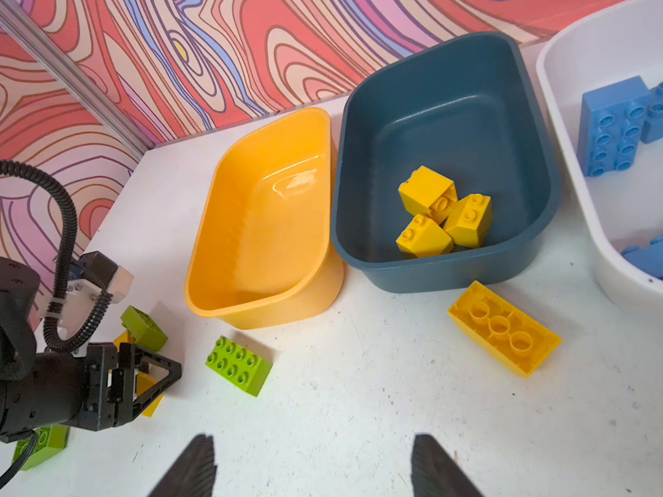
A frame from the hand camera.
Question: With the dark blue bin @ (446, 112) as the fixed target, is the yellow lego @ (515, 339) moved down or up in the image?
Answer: up

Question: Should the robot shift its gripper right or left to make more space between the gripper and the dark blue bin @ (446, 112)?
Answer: left

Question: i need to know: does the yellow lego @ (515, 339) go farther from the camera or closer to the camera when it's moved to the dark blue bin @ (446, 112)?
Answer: farther

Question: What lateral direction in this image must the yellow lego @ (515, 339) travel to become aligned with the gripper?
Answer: left

